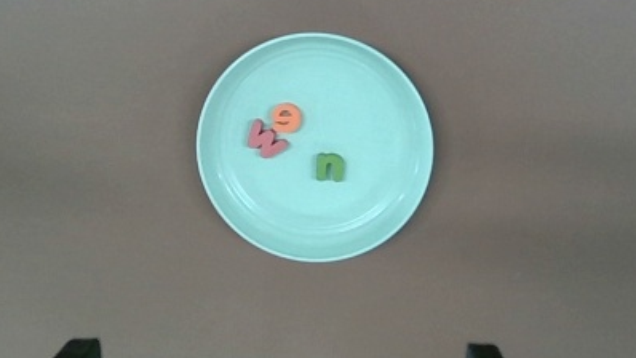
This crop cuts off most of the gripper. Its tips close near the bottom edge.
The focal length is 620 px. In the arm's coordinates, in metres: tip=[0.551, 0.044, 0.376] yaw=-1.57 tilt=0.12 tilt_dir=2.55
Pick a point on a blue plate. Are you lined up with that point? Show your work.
Blue plate: pixel (363, 109)
Spot straight below the gripper: (340, 109)
Offset right in the picture ≈ 0.020 m
Offset up in the picture ≈ 0.000 m
Picture right, in the arm's axes = (cos(yaw), sin(yaw)) = (cos(-1.57), sin(-1.57)) = (0.001, -1.000)
Picture up, in the arm's axes = (-sin(yaw), cos(yaw)) = (1.000, 0.001)
Move = offset right × picture right + offset up × picture up = 0.020 × (0.001, -1.000) + 0.000 × (1.000, 0.001) = (0.000, -0.020) m
Goal = tip + move = (0.551, 0.044) + (0.000, -0.020) = (0.551, 0.024) m
Distance to move = √(0.000² + (-0.020)²) = 0.02000 m
Lined up (within 0.02 m)? 0.02000 ≥ 0.02, so no
